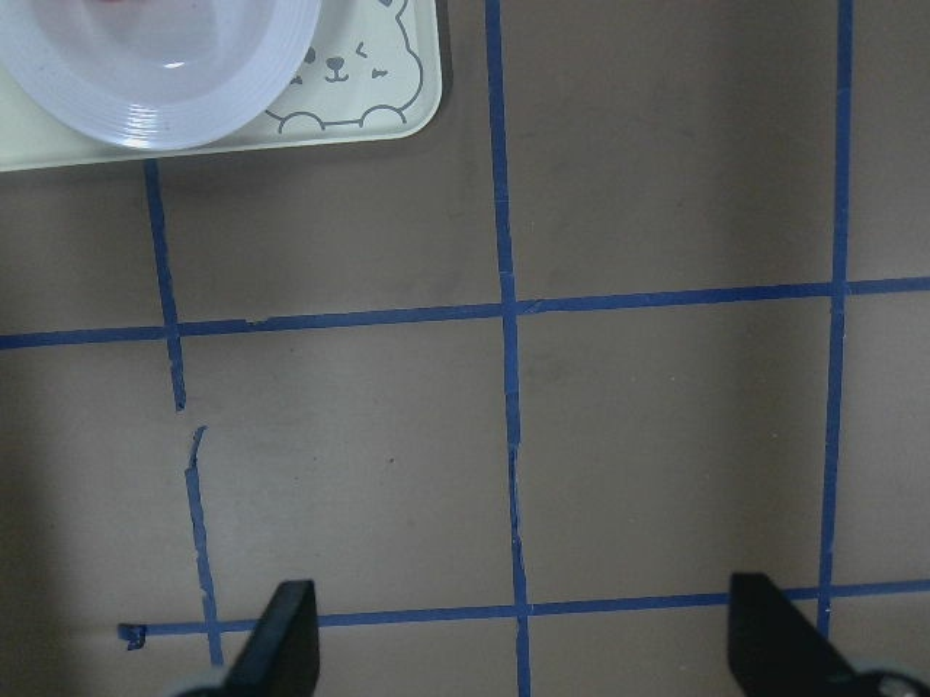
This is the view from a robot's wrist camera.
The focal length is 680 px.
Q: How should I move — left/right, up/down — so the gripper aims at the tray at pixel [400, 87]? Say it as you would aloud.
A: Left: six centimetres / up: twenty centimetres
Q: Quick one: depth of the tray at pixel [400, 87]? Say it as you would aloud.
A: Forty-six centimetres
